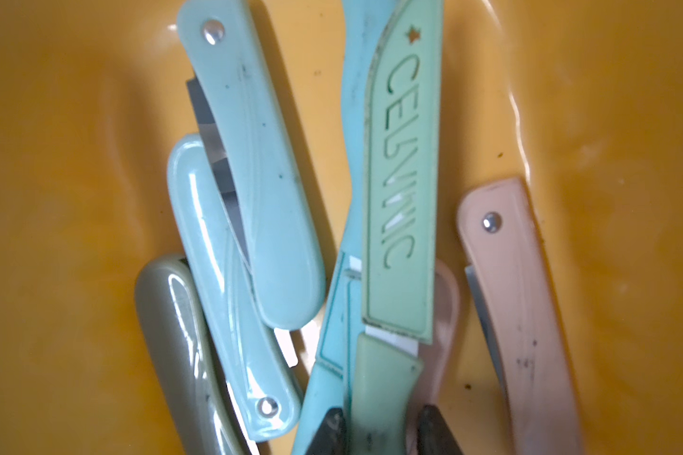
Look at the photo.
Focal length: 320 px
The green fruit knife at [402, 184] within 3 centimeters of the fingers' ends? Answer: nope
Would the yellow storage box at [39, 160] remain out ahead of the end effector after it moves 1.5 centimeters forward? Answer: yep
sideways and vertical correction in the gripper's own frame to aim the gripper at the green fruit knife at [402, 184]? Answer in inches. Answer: right by 0.2 inches, up by 2.6 inches
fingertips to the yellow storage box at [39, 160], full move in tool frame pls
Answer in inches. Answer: left by 3.8 inches, up by 2.7 inches, forward by 1.1 inches
